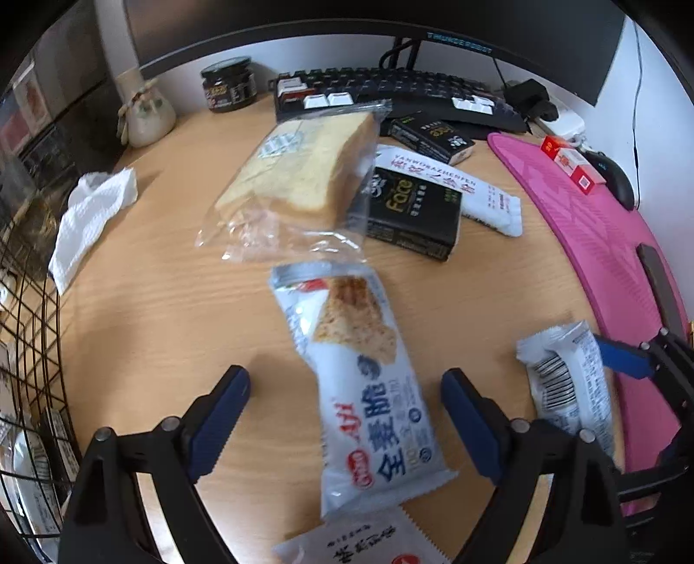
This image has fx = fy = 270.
* **the keyboard at (391, 90) depth beyond the white cracker packet at (359, 382) (centimeters):** 13
* **sensor-to-surface at (154, 419) distance (centimeters):** 10
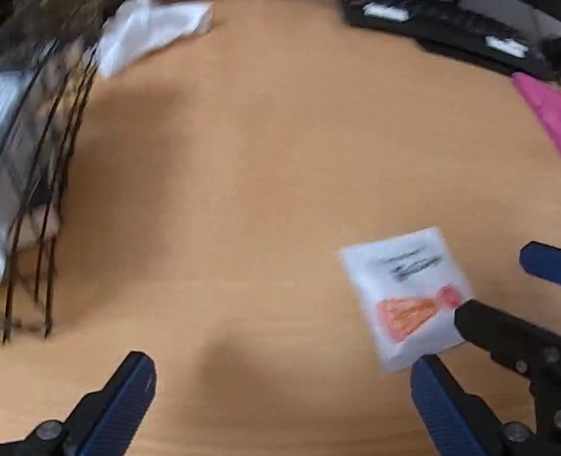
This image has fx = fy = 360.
* **the surface at (445, 121) depth beyond the basket at (11, 222) (centimeters):** 14
* **sensor-to-surface at (474, 392) distance (centimeters):** 13
